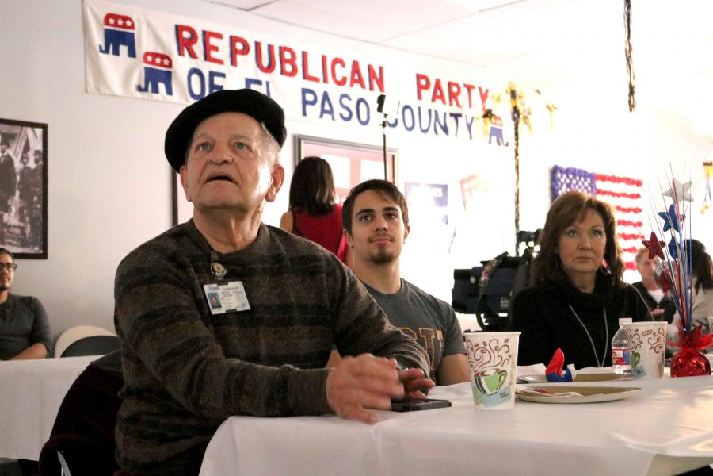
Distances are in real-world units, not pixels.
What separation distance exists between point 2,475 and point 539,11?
15.5 feet

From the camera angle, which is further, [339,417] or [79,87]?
[79,87]

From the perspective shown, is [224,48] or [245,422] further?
[224,48]

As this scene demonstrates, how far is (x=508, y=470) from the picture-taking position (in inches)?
41.9

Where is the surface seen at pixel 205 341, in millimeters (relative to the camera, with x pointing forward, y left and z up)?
(1433, 239, -164)

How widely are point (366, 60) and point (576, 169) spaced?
9.94ft

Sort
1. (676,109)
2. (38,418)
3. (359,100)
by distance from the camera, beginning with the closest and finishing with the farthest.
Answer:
(38,418) < (359,100) < (676,109)

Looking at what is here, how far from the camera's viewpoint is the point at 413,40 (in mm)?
7215

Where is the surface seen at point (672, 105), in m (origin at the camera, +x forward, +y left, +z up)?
(10.36, -3.62, 1.51)

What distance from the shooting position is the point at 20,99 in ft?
17.4

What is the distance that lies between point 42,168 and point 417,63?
3.43 metres

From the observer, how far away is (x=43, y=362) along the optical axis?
317cm

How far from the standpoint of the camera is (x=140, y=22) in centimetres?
578

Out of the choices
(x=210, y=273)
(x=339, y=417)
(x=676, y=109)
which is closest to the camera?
(x=339, y=417)

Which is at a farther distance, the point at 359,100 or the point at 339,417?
the point at 359,100

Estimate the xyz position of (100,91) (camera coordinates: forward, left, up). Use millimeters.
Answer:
(5602, 1590, 907)

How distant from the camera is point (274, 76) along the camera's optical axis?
6.50 meters

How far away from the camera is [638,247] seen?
395 inches

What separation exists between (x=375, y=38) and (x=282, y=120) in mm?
5394

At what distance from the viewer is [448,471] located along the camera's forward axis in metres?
1.12

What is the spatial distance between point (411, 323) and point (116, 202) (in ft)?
11.2

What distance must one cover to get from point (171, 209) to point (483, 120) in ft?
10.9

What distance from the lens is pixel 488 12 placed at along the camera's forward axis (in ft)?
21.8
